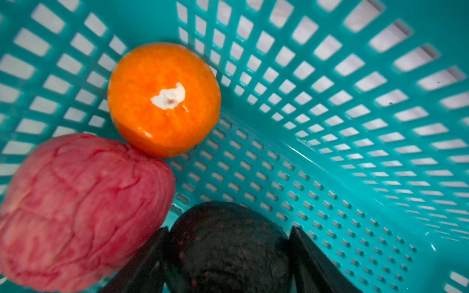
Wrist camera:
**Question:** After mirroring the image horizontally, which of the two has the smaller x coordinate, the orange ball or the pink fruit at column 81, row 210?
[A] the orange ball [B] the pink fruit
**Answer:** A

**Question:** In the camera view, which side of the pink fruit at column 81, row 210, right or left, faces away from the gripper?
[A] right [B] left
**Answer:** B

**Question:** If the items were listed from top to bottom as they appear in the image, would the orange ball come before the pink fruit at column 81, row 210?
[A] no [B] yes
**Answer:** B

